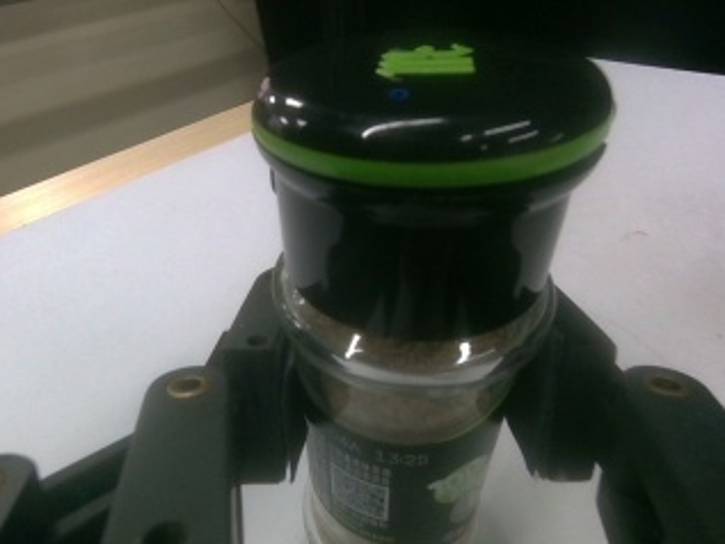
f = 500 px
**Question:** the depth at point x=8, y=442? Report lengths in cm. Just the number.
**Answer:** 15

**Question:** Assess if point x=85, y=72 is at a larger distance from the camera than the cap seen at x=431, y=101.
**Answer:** yes

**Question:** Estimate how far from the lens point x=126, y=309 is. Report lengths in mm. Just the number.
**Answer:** 196

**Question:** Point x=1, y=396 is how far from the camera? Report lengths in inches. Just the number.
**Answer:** 6

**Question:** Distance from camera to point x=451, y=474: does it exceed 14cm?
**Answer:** no

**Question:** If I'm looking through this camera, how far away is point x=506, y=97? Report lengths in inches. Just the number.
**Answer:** 2

